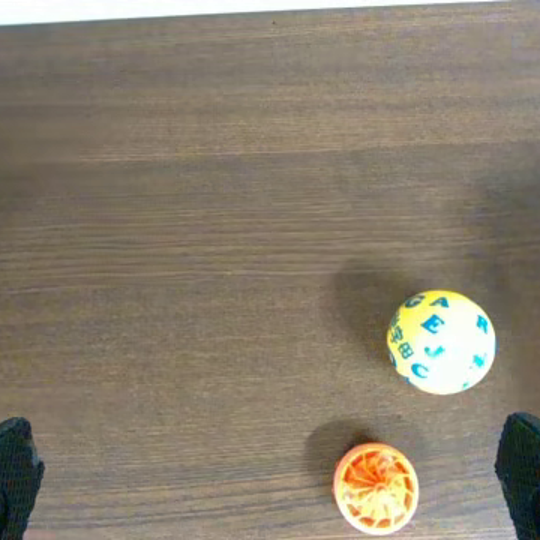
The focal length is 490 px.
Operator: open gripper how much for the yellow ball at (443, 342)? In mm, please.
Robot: ~64 millimeters
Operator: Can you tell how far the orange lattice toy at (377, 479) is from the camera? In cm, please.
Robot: ~29.8 centimeters
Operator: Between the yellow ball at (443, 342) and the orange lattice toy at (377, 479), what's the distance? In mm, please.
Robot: ~93 millimeters
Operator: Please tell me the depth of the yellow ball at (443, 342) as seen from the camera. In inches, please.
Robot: ~11.4 inches
